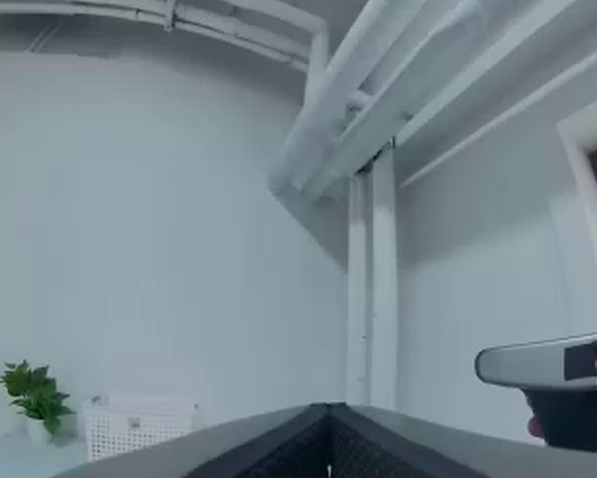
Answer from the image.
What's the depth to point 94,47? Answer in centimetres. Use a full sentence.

Measured from the camera, point 94,47 is 146 centimeters away.

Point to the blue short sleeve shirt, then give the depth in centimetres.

I'd need a view that shows the blue short sleeve shirt, and this one doesn't.

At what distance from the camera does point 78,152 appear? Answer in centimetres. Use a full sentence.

The camera sees point 78,152 at a depth of 126 centimeters.

